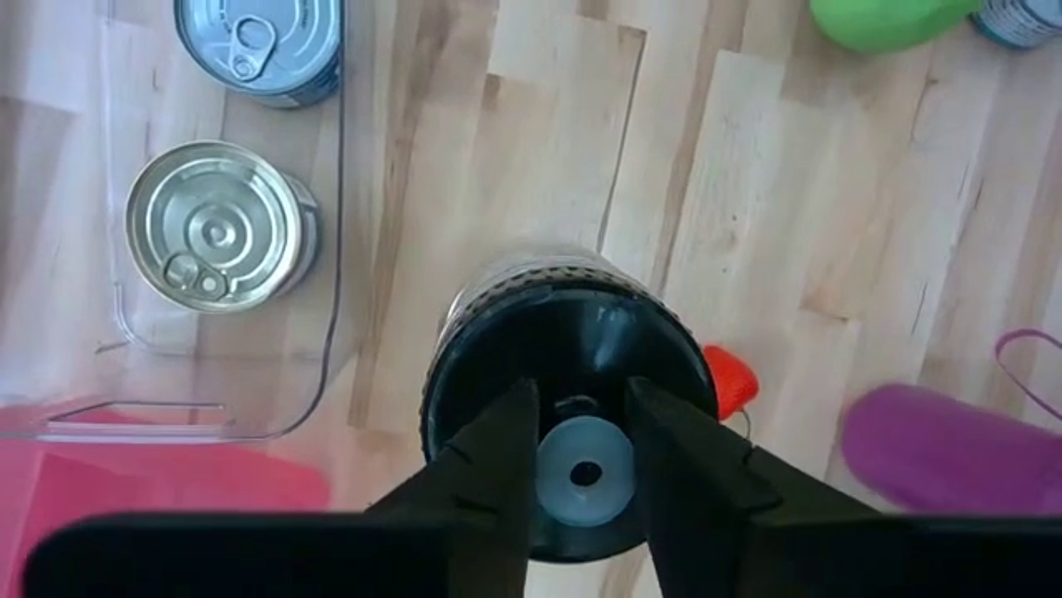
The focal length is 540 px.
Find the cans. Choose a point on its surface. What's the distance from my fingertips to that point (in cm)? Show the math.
Where the fingertips would meet: at (585, 398), depth: about 11.0 cm
Cans: at (221, 228), depth: about 27.0 cm
Ahead = object depth - fingertip depth = 27.0 - 11.0 = 16.0 cm
Right of the fingertips: about -16.9 cm
Down from the fingertips: about -5.7 cm
Straight-line distance = sqrt(ahead^2 + right^2 + down^2) = sqrt(16.0^2 + (-16.9)^2 + (-5.7)^2) = 24.0 cm
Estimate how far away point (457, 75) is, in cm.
31.1
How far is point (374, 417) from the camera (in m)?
0.328
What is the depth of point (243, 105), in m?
0.305
